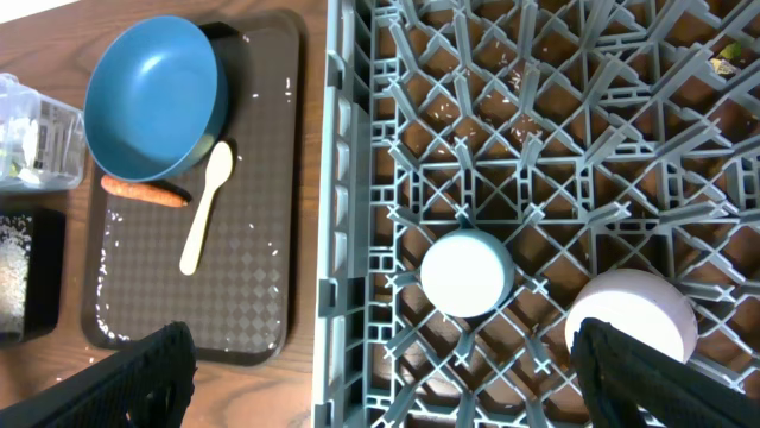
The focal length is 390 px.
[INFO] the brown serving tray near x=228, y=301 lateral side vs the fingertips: left
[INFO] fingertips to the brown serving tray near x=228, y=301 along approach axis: 28.3 cm
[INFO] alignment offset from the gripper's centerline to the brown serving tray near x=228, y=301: 17.0 cm to the left, then 20.3 cm down
